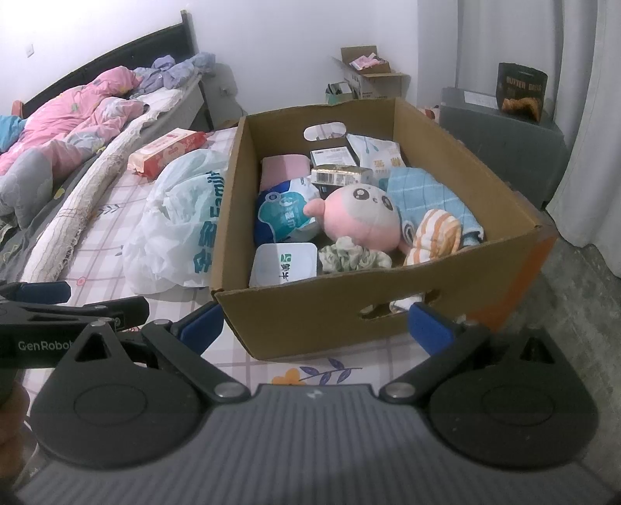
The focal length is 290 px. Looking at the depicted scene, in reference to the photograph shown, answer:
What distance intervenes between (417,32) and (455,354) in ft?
5.623

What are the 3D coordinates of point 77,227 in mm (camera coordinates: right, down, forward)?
(-447, -30, 401)

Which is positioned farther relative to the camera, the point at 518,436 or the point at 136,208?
the point at 136,208

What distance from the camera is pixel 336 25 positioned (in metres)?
1.526

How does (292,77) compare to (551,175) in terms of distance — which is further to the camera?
(292,77)

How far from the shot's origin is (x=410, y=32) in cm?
125.5

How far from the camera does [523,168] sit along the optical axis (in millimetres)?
882

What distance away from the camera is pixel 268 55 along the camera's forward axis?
5.364 ft

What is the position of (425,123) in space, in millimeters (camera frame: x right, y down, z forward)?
(144, -160, 340)

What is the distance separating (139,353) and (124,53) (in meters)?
2.310

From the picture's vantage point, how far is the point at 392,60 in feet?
5.080

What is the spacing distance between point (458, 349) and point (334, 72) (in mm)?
2102

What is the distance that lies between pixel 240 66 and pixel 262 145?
5.534 feet

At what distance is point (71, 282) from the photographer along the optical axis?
325 millimetres

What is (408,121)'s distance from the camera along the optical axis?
385 mm

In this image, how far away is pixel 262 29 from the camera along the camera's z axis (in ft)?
4.917

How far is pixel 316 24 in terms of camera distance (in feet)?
4.968

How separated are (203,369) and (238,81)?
2098 millimetres

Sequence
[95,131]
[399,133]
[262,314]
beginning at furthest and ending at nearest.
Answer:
[95,131], [399,133], [262,314]

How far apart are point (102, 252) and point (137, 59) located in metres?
1.916

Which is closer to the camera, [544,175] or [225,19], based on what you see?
[544,175]

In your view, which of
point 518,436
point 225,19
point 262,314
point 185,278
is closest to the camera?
point 518,436

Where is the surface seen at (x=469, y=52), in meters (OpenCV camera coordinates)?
(0.862, -1.078, 1.190)
